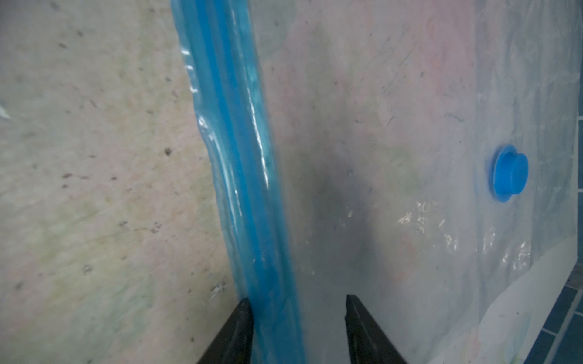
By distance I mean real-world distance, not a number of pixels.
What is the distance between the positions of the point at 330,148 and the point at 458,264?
0.564ft

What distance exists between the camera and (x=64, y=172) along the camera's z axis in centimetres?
6.8

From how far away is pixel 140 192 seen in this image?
0.078m

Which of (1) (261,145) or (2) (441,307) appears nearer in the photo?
(1) (261,145)

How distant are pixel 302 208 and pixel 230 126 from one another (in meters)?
0.052

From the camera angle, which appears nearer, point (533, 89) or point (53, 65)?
point (53, 65)

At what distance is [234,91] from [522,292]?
408 millimetres

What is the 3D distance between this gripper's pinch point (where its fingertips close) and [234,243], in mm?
39

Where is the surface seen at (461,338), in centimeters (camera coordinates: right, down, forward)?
(16.7, 14.0, 20.4)

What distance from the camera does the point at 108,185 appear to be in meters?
0.073

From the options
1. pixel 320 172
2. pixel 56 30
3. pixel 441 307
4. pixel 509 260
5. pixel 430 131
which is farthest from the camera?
pixel 509 260

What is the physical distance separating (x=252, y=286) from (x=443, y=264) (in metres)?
0.167

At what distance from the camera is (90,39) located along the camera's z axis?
0.068 metres

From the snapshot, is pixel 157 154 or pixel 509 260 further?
pixel 509 260

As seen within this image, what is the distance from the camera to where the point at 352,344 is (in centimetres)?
8.3

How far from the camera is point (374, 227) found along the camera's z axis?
134mm

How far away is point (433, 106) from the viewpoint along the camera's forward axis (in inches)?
5.89

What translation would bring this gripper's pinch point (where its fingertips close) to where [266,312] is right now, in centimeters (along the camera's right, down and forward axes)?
(-1.5, 0.9, 1.0)

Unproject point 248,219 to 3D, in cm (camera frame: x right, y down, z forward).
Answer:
(-2.2, 1.4, 9.7)

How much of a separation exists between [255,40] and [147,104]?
0.168 ft

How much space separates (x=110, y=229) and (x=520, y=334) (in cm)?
47.0

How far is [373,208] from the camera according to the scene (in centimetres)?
13.2

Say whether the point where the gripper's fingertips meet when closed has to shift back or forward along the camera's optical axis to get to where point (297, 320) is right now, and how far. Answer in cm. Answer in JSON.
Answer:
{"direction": "forward", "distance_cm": 1.9}

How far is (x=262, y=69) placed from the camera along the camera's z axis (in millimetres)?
93

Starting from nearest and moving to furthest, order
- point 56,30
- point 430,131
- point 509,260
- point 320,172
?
1. point 56,30
2. point 320,172
3. point 430,131
4. point 509,260

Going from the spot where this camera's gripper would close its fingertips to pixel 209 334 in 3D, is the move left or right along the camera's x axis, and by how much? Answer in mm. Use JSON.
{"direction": "left", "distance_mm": 40}

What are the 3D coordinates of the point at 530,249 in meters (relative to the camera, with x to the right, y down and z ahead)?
(0.308, 0.074, 0.267)
